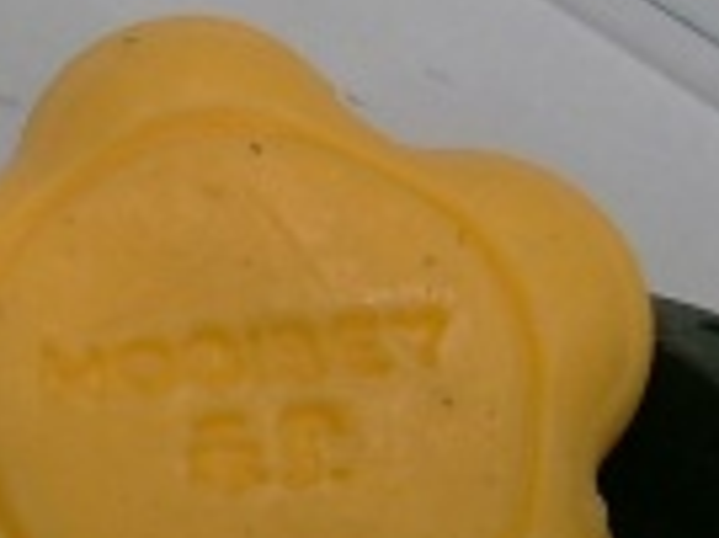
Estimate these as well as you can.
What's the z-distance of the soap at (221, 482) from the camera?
73 mm
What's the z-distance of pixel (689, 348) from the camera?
86 mm
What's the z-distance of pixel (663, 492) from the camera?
88 mm
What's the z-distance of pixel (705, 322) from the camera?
91 mm
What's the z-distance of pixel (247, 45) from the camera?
81 mm
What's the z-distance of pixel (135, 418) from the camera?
73 mm
